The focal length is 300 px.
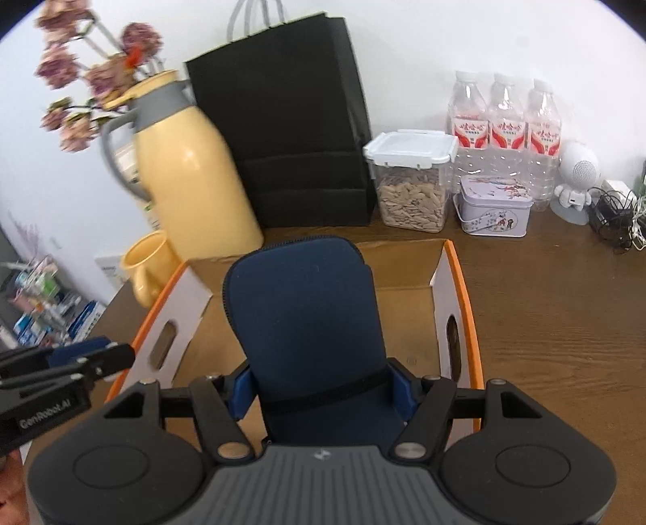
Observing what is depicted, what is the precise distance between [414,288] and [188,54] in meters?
0.581

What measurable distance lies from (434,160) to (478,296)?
0.566 feet

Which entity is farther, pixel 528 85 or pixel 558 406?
pixel 528 85

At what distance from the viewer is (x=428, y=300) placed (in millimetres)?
327

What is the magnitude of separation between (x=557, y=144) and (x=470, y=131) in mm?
150

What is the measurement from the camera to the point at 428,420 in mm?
68

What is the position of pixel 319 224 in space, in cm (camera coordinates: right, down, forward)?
(-0.7, -11.2, 49.1)

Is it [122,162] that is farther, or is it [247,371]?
[122,162]

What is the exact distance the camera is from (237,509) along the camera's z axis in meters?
0.039

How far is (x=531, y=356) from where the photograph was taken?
9.77 inches

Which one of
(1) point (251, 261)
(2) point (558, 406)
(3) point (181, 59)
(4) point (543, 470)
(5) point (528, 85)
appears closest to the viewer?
(4) point (543, 470)

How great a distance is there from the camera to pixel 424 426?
0.066 metres

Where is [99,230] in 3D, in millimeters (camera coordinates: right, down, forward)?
(-860, -234, 901)

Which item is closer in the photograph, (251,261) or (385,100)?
(251,261)

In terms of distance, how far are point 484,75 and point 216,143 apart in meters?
0.410

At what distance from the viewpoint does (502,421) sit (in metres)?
0.062

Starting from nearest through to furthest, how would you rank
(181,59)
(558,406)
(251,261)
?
(251,261)
(558,406)
(181,59)

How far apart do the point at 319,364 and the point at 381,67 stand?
466mm

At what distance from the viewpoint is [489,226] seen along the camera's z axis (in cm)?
37.5

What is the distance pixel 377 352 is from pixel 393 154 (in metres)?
0.314

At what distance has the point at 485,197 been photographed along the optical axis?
1.155 feet

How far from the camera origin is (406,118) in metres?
0.423

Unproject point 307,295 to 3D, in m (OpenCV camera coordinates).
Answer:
(-0.006, 0.001, 0.111)
